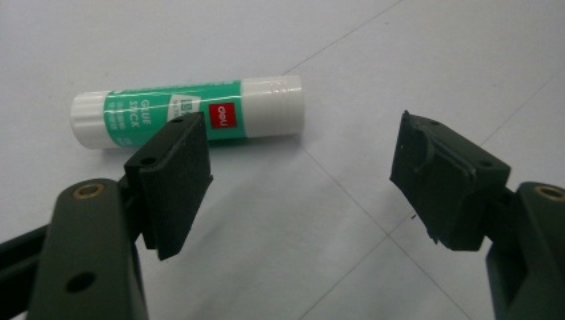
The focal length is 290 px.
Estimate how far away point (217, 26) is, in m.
0.177
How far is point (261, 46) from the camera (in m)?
0.168
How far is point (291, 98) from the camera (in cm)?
12.3
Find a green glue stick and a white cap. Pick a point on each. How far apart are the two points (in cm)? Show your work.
Green glue stick: at (252, 108), depth ≈ 12.1 cm
White cap: at (271, 95), depth ≈ 12.3 cm
Difference across the image ≈ 1.0 cm
Depth difference = 12.3 - 12.1 = 0.2 cm
Distance = √(difference across the image² + depth difference²) = √(1.0² + 0.2²) = 1.0 cm
